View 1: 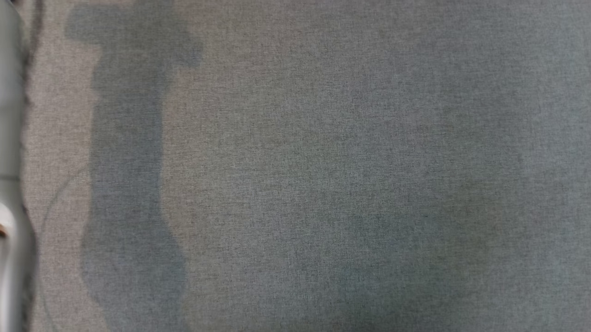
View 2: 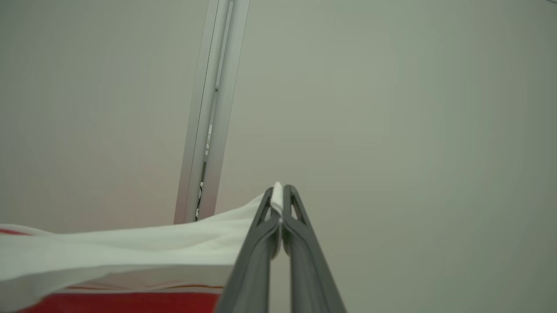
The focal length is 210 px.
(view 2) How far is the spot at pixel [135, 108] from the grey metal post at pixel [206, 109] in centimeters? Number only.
13.2
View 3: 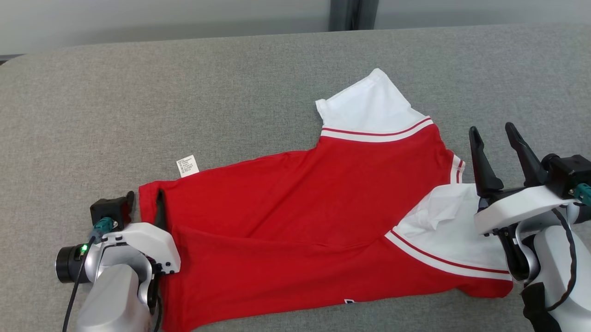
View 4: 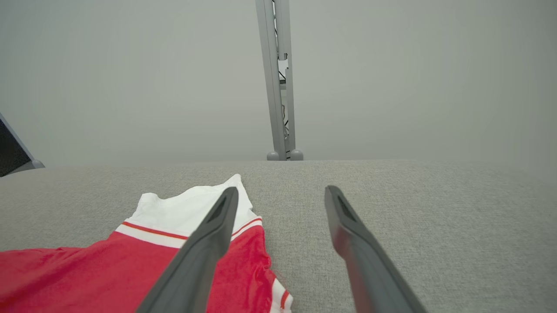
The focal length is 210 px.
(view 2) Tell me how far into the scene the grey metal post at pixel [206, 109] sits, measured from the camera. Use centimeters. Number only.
40.2
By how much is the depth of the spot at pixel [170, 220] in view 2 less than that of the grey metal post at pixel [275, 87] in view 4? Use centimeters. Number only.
13.9
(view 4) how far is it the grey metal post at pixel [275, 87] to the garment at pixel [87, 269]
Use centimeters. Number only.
47.5
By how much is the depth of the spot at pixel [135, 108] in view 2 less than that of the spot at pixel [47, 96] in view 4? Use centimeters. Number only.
23.5
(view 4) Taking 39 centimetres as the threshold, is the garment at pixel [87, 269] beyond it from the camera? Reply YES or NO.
NO.
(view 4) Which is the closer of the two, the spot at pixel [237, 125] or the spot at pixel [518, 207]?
spot at pixel [518, 207]
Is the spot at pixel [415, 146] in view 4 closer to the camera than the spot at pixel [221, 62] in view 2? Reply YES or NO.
NO.
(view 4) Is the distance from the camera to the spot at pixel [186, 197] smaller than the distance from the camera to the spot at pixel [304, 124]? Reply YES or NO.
YES.
